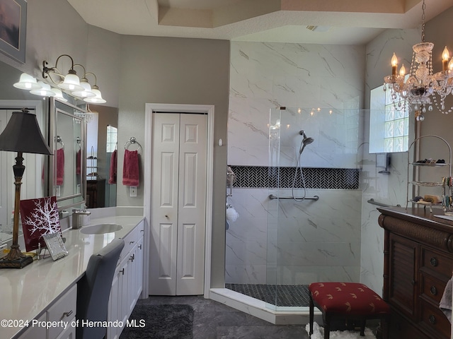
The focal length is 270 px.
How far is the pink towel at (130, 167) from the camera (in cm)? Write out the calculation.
Edges: (131, 150), (130, 186)
True size ~ 38.6 cm
Size in pixels = sqrt((131 - 130)**2 + (186 - 150)**2) = 36 px
Depth = focal length * true size / size in pixels = 270 * 38.6 / 36 = 289.5 cm
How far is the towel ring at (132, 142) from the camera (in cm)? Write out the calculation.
Edges: (124, 147), (142, 147)
True size ~ 19.6 cm
Size in pixels = 142 - 124 = 18 px
Depth = focal length * true size / size in pixels = 270 * 19.6 / 18 = 294.0 cm
